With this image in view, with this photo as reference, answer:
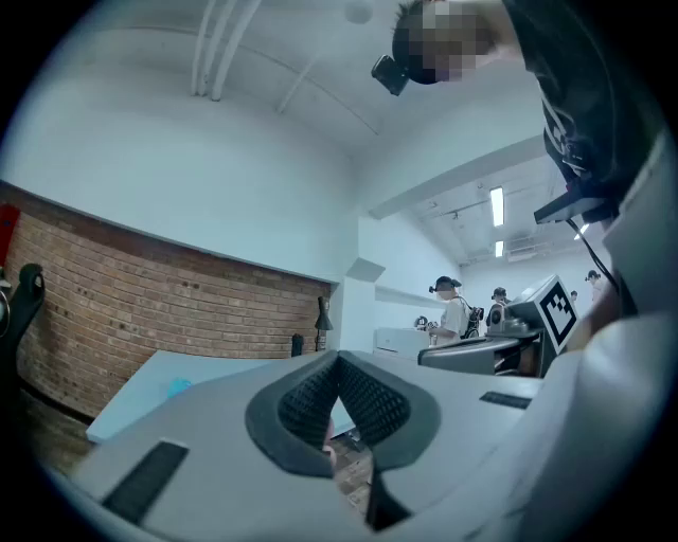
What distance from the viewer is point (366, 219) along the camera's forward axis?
1.430m

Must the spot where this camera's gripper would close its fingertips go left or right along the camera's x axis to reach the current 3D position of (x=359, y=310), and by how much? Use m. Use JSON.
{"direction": "right", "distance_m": 0.183}

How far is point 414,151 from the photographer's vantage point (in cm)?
116.2

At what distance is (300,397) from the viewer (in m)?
0.065

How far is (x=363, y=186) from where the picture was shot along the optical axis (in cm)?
148.8

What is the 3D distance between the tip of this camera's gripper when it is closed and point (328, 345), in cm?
130.9

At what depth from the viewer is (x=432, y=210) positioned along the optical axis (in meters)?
2.617

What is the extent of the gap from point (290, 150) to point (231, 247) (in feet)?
2.930

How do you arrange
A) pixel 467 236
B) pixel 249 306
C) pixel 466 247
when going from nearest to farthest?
pixel 249 306 → pixel 467 236 → pixel 466 247

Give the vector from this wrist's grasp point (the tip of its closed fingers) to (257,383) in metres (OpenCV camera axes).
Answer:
(-0.045, 0.000, -0.050)

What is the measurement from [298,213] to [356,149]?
1.177 meters

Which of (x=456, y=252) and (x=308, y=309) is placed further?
(x=456, y=252)

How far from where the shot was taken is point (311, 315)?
1325 millimetres

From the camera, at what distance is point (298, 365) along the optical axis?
8.3 cm

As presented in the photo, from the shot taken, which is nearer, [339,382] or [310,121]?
[339,382]

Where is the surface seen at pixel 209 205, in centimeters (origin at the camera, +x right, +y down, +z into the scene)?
(-75.3, -36.7, 75.1)

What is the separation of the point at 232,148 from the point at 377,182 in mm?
1223

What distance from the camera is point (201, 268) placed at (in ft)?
2.725

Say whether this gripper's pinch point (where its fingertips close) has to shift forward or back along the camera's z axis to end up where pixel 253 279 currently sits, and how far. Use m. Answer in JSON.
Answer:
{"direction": "forward", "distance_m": 0.933}

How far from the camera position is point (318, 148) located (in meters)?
1.269

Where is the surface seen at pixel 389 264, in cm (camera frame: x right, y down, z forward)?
(59.7, -5.3, 182.9)

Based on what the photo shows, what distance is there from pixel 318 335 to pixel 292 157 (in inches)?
57.08

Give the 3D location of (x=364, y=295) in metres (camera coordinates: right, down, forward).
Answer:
(0.246, 0.253, 1.459)

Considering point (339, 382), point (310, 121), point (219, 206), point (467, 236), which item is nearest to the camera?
point (339, 382)

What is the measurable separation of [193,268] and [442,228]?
153.98 inches

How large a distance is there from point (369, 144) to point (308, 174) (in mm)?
923

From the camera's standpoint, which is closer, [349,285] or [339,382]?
[339,382]
